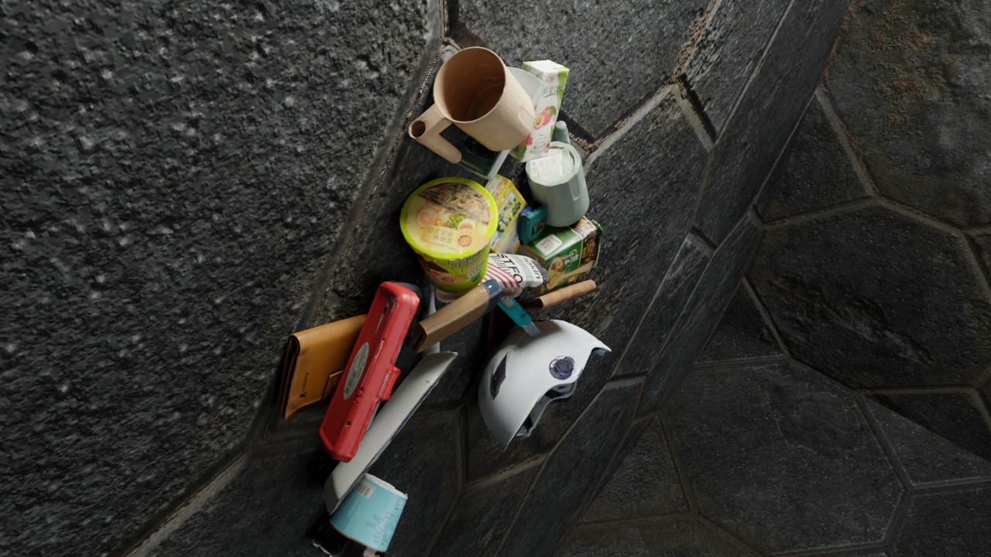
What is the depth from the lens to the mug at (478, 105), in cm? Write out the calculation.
Opposite edges: (498, 55), (435, 154)
Actual span across the line of sight ~ 13.0 cm
Span in the image = sqrt((498 - 435)**2 + (154 - 55)**2) = 117 px
Focal length ~ 710 px
Distance = focal length * actual span / span in the image = 710 * 13.0 / 117 = 78.9 cm
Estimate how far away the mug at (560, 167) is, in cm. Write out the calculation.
Opposite edges: (555, 123), (585, 213)
Actual span across the line of sight ~ 14.0 cm
Span in the image = sqrt((585 - 555)**2 + (213 - 123)**2) = 95 px
Distance = focal length * actual span / span in the image = 710 * 14.0 / 95 = 104.6 cm
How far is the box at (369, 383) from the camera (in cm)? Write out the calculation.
Opposite edges: (406, 286), (335, 460)
Actual span across the line of sight ~ 21.6 cm
Span in the image = sqrt((406 - 335)**2 + (460 - 286)**2) = 188 px
Distance = focal length * actual span / span in the image = 710 * 21.6 / 188 = 81.6 cm
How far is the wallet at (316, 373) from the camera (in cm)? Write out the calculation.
Opposite edges: (365, 315), (284, 418)
Actual span across the line of sight ~ 15.3 cm
Span in the image = sqrt((365 - 284)**2 + (418 - 315)**2) = 131 px
Distance = focal length * actual span / span in the image = 710 * 15.3 / 131 = 82.9 cm
